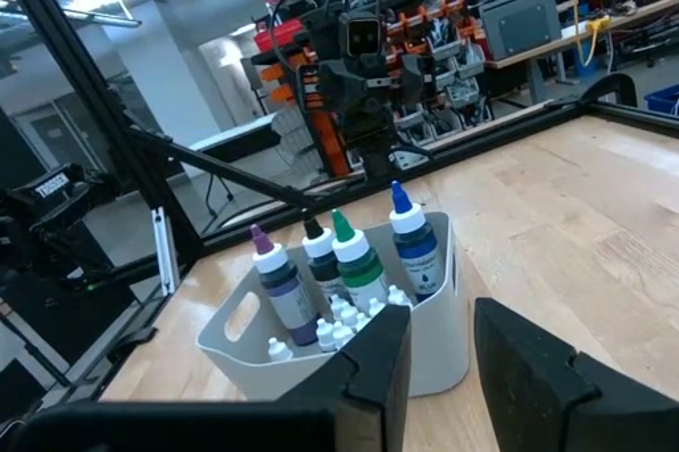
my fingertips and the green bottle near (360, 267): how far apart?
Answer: Roughly 0.227m.
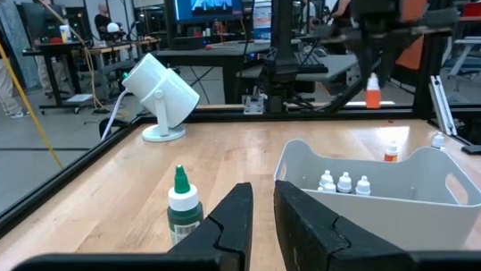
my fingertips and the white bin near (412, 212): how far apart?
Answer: Roughly 0.230m.
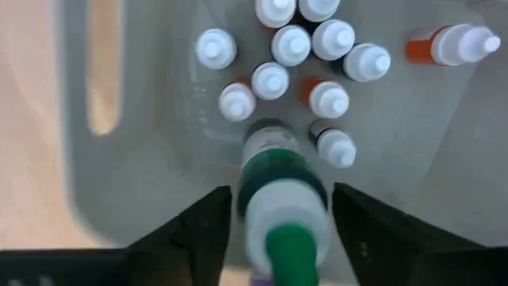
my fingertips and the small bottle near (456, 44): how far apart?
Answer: Roughly 0.105m.
